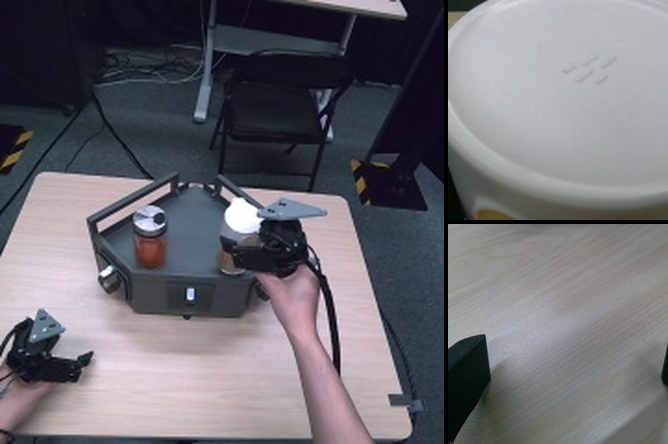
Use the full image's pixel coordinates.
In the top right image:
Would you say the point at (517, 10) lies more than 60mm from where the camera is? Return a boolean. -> True
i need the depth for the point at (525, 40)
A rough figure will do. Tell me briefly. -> The camera is 69mm from the point at (525, 40).
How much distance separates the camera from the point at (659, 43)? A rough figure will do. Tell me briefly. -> About 72mm.
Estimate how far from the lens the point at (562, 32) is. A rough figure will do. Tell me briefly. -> Estimated at 72mm.
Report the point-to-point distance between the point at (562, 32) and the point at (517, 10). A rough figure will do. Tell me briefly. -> Somewhere around 11mm.
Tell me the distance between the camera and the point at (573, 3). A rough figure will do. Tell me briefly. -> Roughly 78mm from the viewpoint.
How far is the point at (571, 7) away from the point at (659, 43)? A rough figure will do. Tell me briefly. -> Roughly 20mm in a straight line.
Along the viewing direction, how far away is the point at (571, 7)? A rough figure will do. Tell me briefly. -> 77mm.
